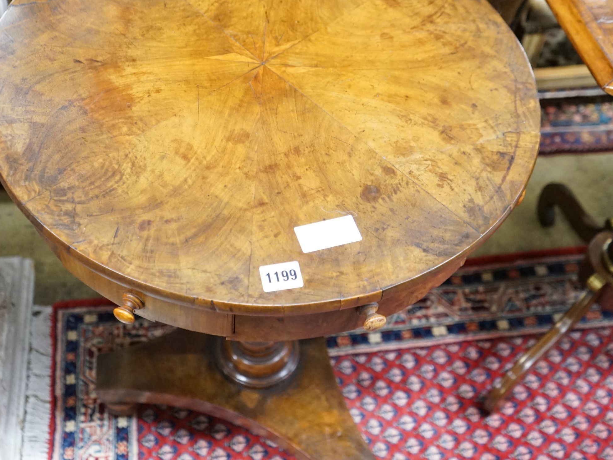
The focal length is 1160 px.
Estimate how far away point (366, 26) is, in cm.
114.7
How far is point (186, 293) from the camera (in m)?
0.952
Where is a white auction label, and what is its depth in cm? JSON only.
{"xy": [327, 233], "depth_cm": 99.1}
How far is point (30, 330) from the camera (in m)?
1.442
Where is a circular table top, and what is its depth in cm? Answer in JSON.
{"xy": [259, 110], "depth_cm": 106.9}
